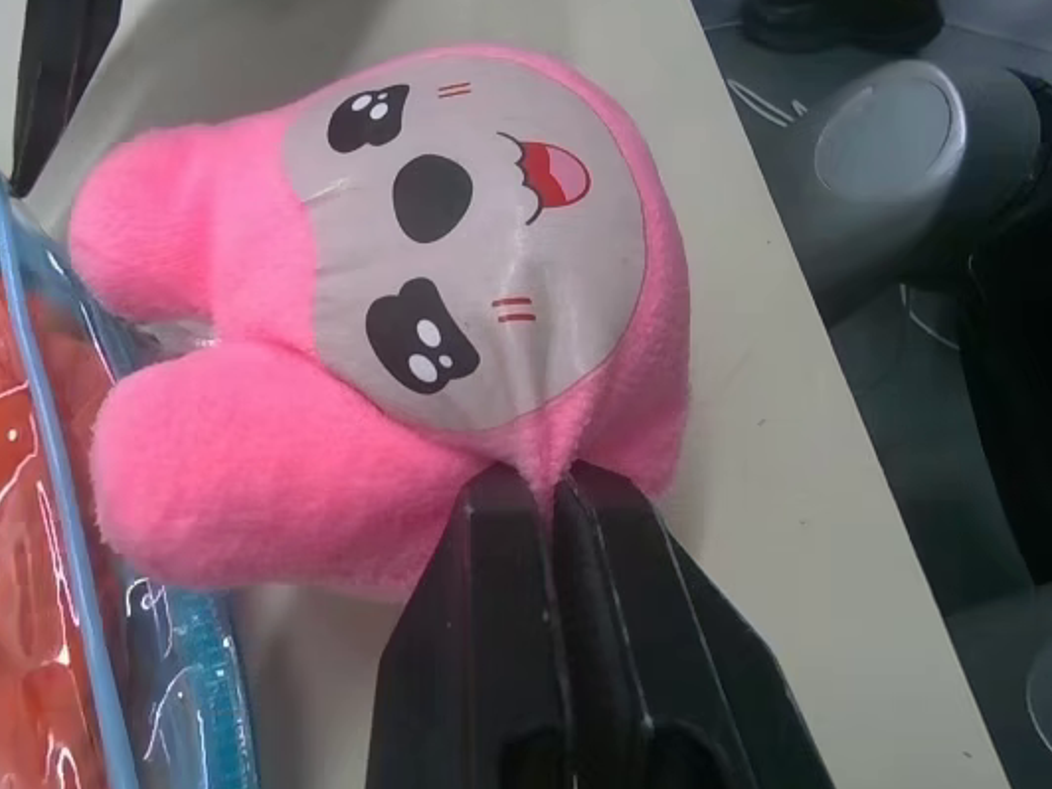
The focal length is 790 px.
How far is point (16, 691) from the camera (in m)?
0.13
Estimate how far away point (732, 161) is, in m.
0.20
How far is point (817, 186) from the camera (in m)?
0.35
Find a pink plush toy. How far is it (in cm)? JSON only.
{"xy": [426, 254], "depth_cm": 9.7}
